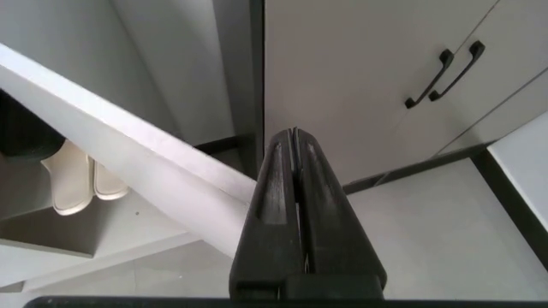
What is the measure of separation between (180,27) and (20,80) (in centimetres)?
47.7

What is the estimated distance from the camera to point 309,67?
0.33m

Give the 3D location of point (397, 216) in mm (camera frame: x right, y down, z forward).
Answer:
(447, 227, 999)

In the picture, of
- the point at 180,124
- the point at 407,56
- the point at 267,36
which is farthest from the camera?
the point at 180,124

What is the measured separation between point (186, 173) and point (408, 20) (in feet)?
0.99

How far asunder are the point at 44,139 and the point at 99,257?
1.708ft

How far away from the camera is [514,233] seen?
39.15 inches

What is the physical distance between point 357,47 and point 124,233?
2.549ft

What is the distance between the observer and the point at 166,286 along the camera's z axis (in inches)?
34.98

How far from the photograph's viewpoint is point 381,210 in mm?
1004

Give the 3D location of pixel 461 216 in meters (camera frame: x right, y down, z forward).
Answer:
(0.683, 0.231, 1.010)

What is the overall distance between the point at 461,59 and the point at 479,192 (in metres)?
0.85

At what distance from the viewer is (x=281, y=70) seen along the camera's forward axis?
12.45 inches

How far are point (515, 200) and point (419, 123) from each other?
70.3 centimetres

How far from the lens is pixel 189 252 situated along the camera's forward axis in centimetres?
92.7

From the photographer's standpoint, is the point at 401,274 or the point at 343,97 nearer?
the point at 343,97

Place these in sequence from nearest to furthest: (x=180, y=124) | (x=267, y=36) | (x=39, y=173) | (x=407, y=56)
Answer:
1. (x=267, y=36)
2. (x=407, y=56)
3. (x=39, y=173)
4. (x=180, y=124)

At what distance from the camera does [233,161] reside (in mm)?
1041

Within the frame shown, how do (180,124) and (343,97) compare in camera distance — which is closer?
(343,97)

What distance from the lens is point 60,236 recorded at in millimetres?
766

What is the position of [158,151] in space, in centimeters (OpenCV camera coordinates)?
(-5.5, 0.0, 13.8)

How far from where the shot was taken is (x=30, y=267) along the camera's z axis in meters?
0.65

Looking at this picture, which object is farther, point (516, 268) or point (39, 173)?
point (516, 268)
